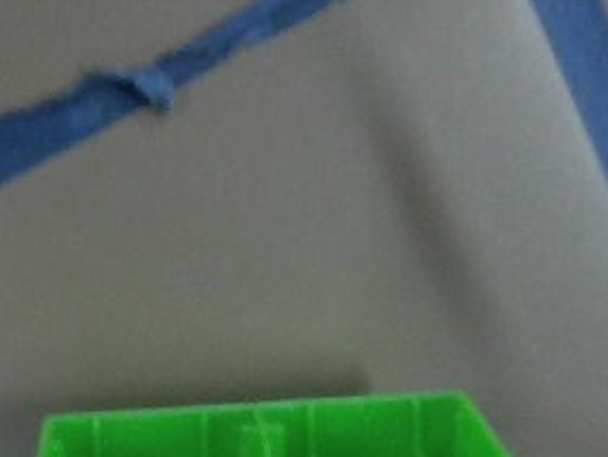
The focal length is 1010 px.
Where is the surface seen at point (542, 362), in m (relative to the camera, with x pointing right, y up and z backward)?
(0.039, -0.022, -0.171)

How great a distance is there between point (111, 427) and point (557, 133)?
8.3 centimetres

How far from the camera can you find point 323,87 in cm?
15.6

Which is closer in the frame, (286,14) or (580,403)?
(286,14)

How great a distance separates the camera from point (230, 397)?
0.163 meters

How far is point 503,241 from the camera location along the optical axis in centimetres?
16.6

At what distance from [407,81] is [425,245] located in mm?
26

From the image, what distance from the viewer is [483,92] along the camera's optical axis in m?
0.160

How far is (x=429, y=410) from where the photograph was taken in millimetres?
147

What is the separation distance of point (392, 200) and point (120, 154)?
4.3cm

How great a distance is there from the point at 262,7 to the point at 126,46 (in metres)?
0.021

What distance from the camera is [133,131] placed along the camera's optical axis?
0.152 meters

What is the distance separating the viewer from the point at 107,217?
15.4 centimetres

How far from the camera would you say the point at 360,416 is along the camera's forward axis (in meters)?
0.145

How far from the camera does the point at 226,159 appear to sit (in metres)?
0.156

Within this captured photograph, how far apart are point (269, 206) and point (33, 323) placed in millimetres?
42

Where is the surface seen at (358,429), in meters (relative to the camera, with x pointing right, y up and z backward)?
(0.008, -0.029, -0.145)

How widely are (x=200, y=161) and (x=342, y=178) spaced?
0.074ft

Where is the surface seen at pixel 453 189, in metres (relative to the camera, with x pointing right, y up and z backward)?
(0.023, 0.006, -0.163)

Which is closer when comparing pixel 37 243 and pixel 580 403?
pixel 37 243
